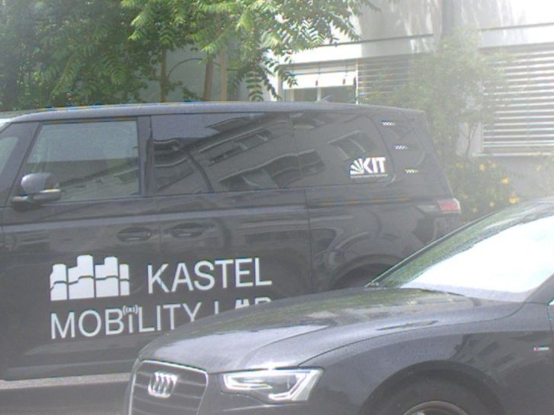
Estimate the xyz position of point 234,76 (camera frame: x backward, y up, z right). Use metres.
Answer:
(-30.50, 1.52, -0.49)

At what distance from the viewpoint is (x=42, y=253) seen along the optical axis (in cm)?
1600

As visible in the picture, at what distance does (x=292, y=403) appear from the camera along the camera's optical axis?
34.7 feet

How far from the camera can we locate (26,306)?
630 inches

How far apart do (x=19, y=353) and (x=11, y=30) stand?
13.0m

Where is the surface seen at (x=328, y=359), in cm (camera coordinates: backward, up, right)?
(-1052, -60, 21)

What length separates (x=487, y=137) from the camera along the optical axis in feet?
99.5

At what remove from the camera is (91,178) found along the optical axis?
17965 millimetres

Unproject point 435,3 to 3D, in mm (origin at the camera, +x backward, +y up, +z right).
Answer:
(-31392, 2418, 1889)

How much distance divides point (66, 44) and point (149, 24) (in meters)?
1.65

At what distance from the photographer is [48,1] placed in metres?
28.9

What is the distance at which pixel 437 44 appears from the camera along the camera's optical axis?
31390mm

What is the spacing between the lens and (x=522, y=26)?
29526mm

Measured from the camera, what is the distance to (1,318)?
16009mm

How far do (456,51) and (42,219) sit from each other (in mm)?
15461
